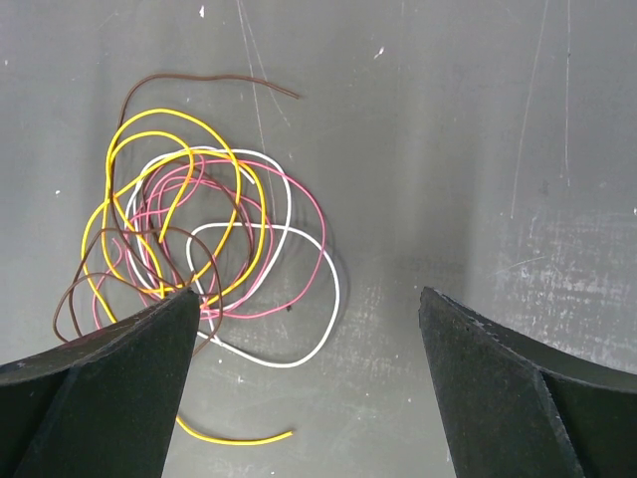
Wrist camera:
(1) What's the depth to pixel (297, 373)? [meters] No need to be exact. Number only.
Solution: 0.22
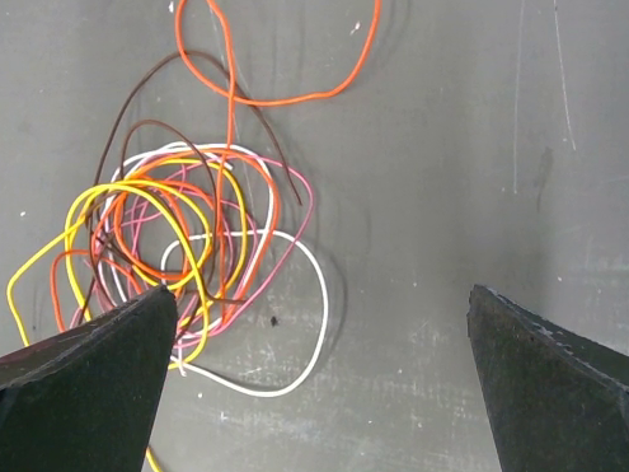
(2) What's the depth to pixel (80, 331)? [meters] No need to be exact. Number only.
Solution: 0.11
